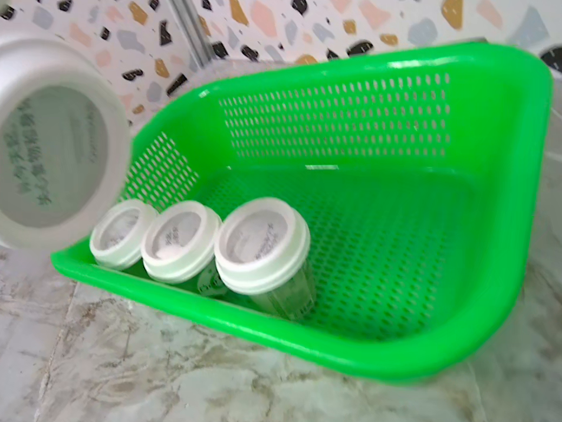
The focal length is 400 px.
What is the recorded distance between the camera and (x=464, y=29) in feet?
1.61

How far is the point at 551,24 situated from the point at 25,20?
72.3 cm

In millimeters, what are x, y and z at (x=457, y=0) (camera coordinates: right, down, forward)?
(190, -213, 478)

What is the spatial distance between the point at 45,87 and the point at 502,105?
298mm

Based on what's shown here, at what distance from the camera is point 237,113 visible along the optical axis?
1.502 feet

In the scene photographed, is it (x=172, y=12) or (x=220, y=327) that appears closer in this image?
(x=220, y=327)

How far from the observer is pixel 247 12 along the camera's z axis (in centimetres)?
70.6

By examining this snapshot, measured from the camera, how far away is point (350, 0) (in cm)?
56.4

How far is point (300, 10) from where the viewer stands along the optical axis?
62.7 centimetres

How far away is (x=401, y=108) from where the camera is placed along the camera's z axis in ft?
1.21

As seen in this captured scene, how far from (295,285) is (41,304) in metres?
0.36

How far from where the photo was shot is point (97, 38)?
0.71m

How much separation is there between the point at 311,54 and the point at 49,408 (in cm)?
58.5

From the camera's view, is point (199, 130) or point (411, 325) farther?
point (199, 130)

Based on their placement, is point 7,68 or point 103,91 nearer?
point 7,68

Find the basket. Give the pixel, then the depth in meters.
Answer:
(521, 196), 0.215 meters

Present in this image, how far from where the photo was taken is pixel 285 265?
26.5 centimetres

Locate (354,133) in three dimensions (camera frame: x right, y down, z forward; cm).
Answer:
(6.8, -6.9, 40.3)
